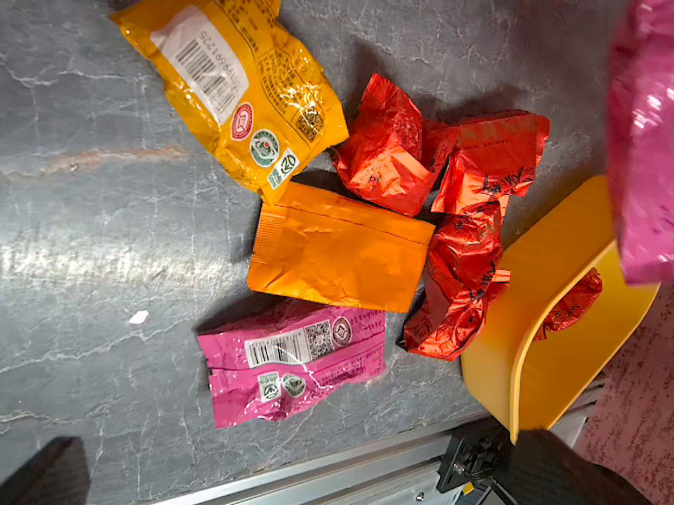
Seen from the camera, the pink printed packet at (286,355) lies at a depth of 23.3 cm.
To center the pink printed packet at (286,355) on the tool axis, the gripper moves 0.7 cm left and 8.4 cm down.
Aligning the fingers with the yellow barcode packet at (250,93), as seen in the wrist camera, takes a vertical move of 4.3 cm up.
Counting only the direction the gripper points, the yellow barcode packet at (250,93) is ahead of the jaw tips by 11.4 cm.
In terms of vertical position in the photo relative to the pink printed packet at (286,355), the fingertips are further down.
